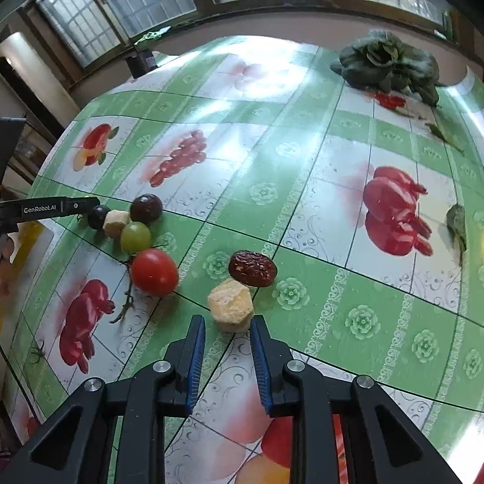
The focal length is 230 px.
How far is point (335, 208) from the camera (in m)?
0.151
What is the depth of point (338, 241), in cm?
14.1
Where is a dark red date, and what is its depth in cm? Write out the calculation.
Pixel: (251, 267)
Endpoints: (229, 263), (276, 274)
Apparent size = √((276 - 229)² + (274 - 263)²) = 48 px
Physical size ≈ 3.0 cm
Distance from the camera = focal length · physical size / apparent size = 230 · 3.0 / 48 = 14.4 cm
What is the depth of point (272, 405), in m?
0.064
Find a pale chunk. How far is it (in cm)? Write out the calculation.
Pixel: (230, 301)
Endpoints: (224, 281), (237, 331)
Apparent size = √((237 - 224)² + (331 - 281)²) = 52 px
Physical size ≈ 3.0 cm
Distance from the camera = focal length · physical size / apparent size = 230 · 3.0 / 52 = 13.3 cm
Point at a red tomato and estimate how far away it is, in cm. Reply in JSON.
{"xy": [153, 271], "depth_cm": 14.5}
